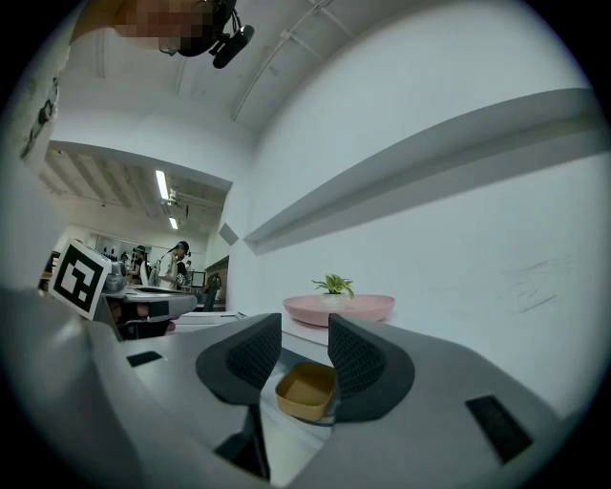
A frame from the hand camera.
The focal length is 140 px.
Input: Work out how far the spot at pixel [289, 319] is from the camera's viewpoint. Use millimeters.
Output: 277 mm
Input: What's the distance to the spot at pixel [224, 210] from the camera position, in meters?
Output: 1.484 m
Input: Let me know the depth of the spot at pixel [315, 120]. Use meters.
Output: 0.723 m
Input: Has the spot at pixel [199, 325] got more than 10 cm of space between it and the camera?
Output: Yes
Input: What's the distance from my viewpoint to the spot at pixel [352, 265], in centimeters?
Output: 59.6 cm
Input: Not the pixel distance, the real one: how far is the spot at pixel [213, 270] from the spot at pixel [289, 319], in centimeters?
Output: 395.0 cm
